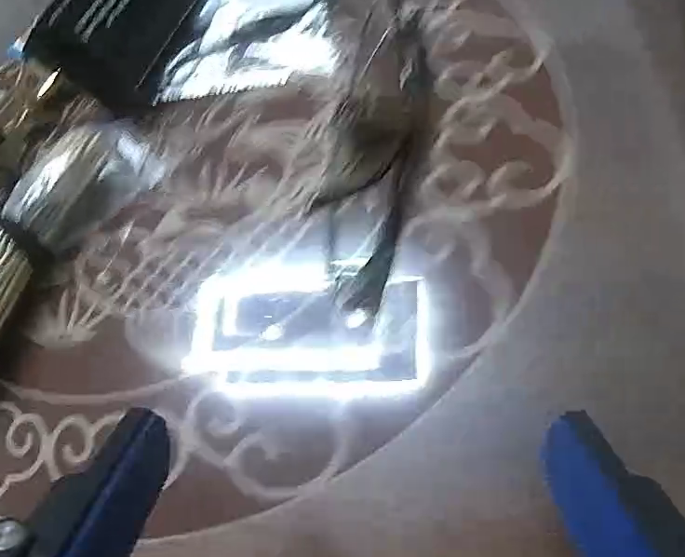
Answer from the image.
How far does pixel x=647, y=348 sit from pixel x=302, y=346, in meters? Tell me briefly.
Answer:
Roughly 0.111 metres.
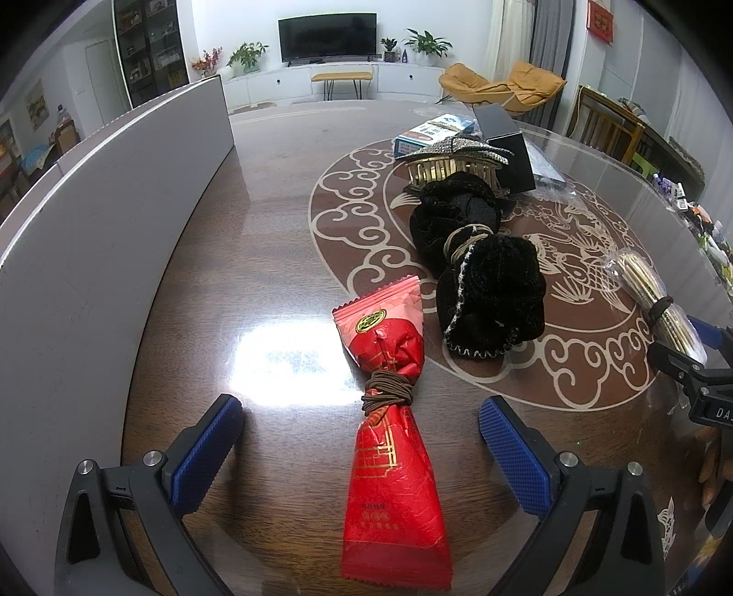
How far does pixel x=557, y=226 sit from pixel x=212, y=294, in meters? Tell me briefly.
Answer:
Roughly 0.271 metres.
